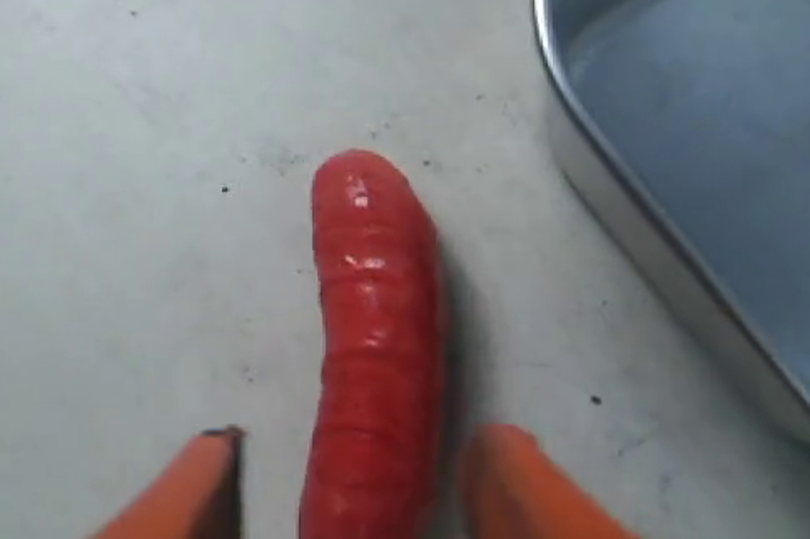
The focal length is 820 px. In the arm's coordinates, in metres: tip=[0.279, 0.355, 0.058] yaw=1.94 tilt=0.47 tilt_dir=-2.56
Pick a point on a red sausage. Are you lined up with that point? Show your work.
Red sausage: at (373, 463)
Going straight down, the gripper lands at: (381, 451)
Offset right in the image ≈ -0.001 m
Offset up in the image ≈ -0.003 m
Image right, in the arm's axes = (cos(yaw), sin(yaw)) = (cos(1.94), sin(1.94)) = (-0.361, 0.933)
Image up, in the arm's axes = (-sin(yaw), cos(yaw)) = (-0.933, -0.361)
Move = offset right · image right + offset up · image up = -0.001 · (-0.361, 0.933) + (-0.003) · (-0.933, -0.361) = (0.003, 0.000) m
New position = tip + move = (0.279, 0.355) + (0.003, 0.000) = (0.282, 0.355) m
Length of the move = √(0.003² + 0.000²) = 0.003 m
Lined up (within 0.02 m)? 0.003 < 0.02, so yes
